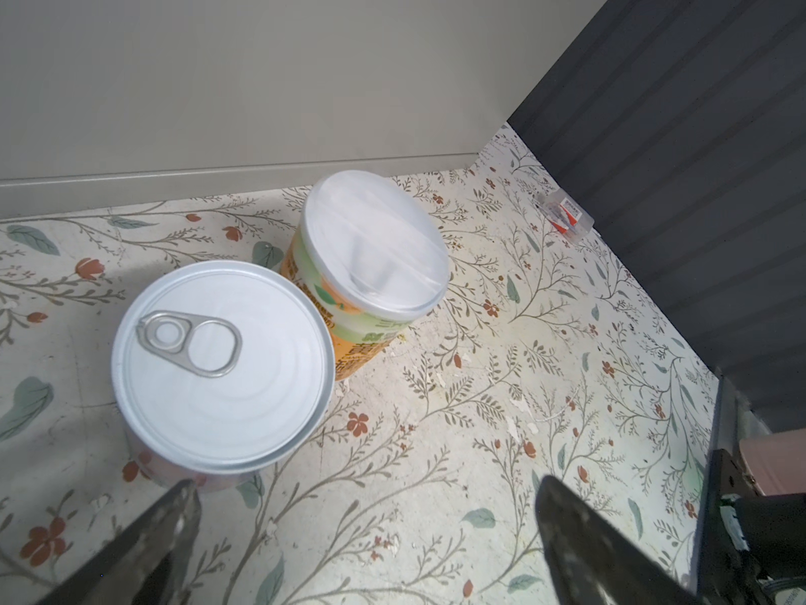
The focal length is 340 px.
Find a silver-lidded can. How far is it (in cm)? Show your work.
Location: (222, 360)
Edge pixels: (193, 264), (253, 474)
Size in the image = sqrt((253 - 193)**2 + (474 - 264)**2) = 218 px
Physical size ~ 7.5 cm
Depth = focal length * physical size / size in the image = 340 * 7.5 / 218 = 11.7 cm
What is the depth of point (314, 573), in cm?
15.5
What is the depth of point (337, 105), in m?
0.225
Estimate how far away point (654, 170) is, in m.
0.535
